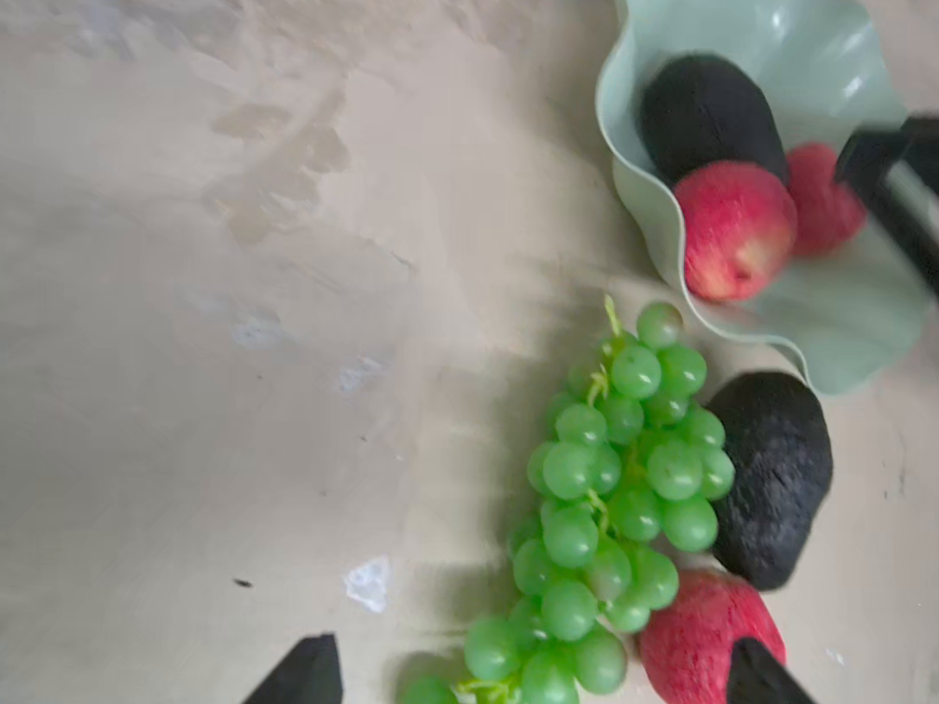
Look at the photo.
> Which of the avocado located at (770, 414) or the red apple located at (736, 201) leaves more empty space between itself and the bottom of the image?
The red apple
> Suppose the picture is drawn on a screen starting at its bottom row. Which shows up first, the avocado or the red apple?
The avocado
> If this photo were mirrored side-to-side, on which side of centre would the avocado be: left or right?
Left
